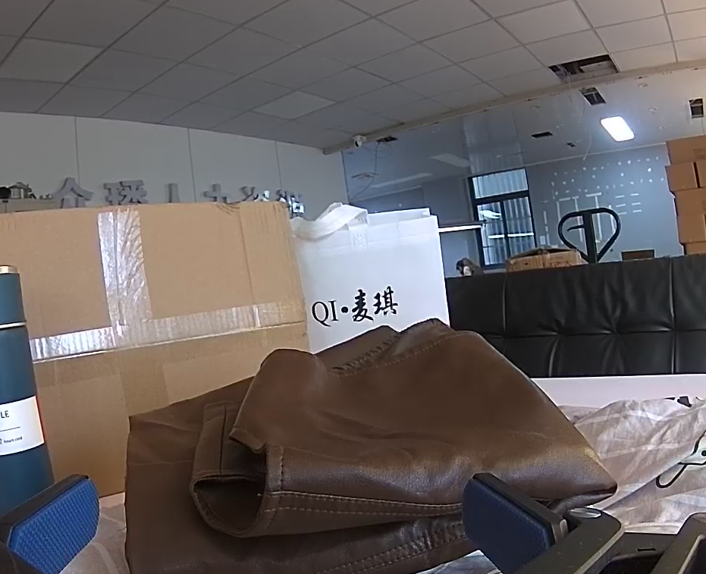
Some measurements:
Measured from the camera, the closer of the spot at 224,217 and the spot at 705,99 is the spot at 224,217.
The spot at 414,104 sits 17 ft from the camera.
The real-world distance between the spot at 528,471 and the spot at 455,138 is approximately 20 ft.
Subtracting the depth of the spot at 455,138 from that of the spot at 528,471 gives -19 ft.
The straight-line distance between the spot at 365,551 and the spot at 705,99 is 20 ft.
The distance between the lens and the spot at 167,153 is 15 ft.
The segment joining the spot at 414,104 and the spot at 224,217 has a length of 16 ft.
